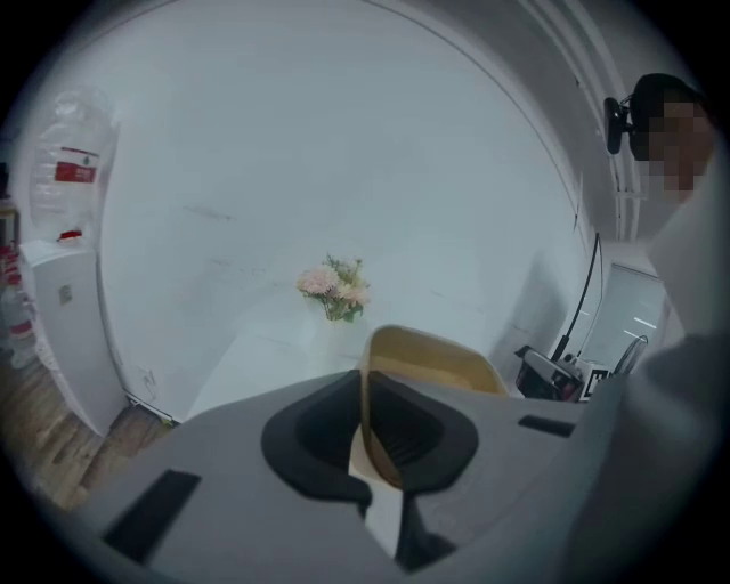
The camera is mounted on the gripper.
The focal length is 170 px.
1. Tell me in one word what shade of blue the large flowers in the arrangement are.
Pink
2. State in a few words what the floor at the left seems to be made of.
Wood or wood-look planks
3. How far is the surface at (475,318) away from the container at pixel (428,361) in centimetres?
72.4 centimeters.
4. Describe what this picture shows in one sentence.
A gripper with black fingers holds the edge of a tan, open container near a white surface with a flower arrangement, while a water dispenser stands to the left and a person is partly visible on the right.
